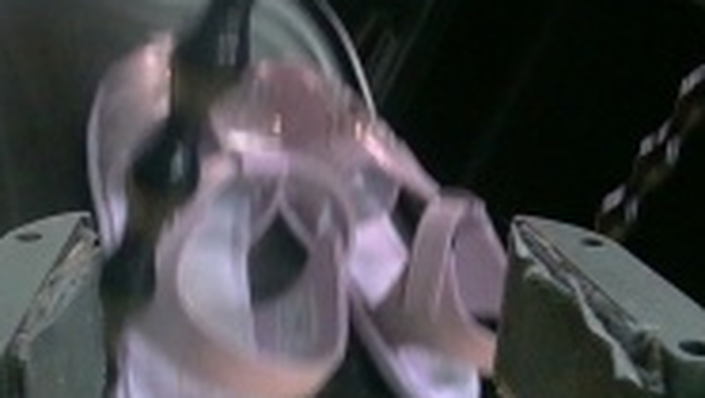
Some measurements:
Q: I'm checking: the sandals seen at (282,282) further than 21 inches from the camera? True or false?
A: false
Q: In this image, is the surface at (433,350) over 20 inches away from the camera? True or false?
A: false
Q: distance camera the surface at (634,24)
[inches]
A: Approximately 59.2 inches.
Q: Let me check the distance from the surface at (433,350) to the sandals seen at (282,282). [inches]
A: About 3.6 inches.
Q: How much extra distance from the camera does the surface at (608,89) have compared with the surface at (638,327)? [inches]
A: 57.3 inches, approximately.
